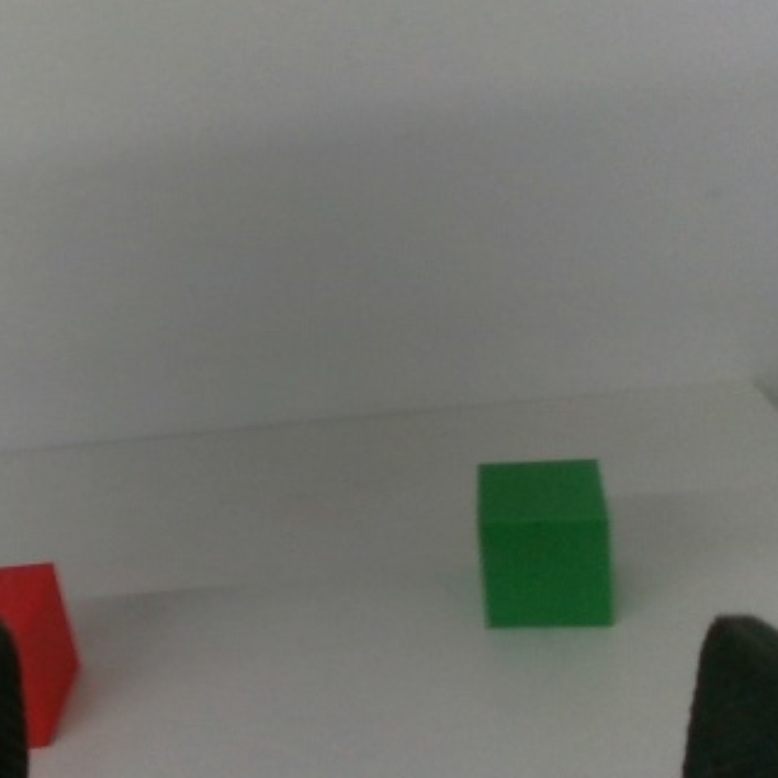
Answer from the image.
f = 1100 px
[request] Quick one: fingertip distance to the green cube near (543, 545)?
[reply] 32.1 centimeters.
